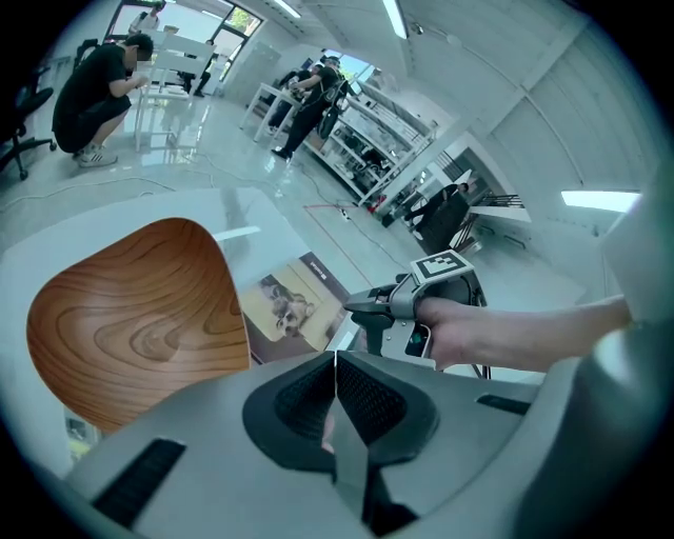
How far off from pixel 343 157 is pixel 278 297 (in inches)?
137.59

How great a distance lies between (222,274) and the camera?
0.570 feet

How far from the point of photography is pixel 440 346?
0.424 feet

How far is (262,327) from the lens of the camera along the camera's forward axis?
0.211 metres

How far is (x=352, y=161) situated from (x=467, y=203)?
6573 millimetres

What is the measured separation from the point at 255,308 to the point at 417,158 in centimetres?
353.0

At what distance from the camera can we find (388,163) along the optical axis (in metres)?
2.602

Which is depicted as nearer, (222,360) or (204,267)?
(222,360)

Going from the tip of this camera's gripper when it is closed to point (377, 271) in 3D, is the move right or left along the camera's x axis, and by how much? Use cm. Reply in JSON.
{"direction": "right", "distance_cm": 41.8}

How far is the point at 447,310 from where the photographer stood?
0.138 meters

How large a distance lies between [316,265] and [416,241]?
3290 mm

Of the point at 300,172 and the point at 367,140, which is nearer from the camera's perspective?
the point at 300,172

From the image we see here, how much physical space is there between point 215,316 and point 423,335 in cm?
23.9

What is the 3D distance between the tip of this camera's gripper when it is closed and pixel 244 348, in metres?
0.115

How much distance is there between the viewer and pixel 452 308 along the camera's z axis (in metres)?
0.136

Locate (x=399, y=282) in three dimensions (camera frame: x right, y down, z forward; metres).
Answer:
(0.079, 0.008, 0.198)

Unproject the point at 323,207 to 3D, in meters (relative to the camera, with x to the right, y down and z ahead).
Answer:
(-0.158, -0.776, 1.719)

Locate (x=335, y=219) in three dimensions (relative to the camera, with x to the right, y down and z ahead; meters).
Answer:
(-0.028, -0.638, 1.728)

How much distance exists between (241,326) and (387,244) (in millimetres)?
2536

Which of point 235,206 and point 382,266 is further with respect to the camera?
point 382,266

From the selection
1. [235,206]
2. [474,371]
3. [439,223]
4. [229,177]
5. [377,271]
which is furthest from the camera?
[439,223]

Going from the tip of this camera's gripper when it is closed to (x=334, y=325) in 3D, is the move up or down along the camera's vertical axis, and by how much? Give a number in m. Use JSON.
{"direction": "down", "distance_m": 0.039}

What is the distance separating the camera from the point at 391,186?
2.797 metres

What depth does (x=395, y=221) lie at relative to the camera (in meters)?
3.139

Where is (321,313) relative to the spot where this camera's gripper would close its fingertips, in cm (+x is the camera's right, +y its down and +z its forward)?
(-3.8, 1.4, 18.1)

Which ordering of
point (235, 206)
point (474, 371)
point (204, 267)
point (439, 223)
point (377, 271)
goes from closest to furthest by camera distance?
point (204, 267), point (235, 206), point (377, 271), point (474, 371), point (439, 223)

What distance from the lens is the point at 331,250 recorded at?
132.3cm
